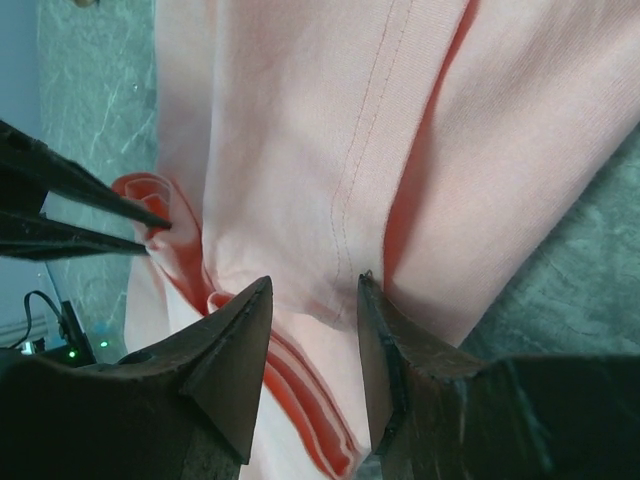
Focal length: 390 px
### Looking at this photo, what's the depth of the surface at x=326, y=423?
Around 16.8 centimeters

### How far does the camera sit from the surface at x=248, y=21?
Around 14.5 centimeters

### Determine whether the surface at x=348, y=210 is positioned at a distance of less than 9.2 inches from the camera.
Yes

